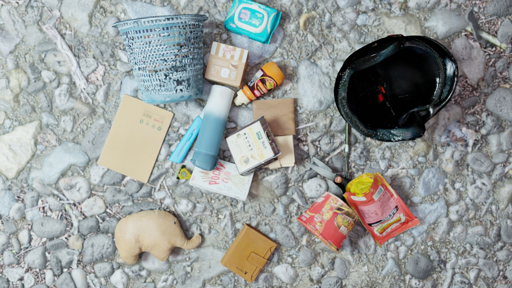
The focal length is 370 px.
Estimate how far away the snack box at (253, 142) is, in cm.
95.4
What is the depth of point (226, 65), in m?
0.918
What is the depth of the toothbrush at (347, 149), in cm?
99.4
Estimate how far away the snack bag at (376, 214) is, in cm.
96.3
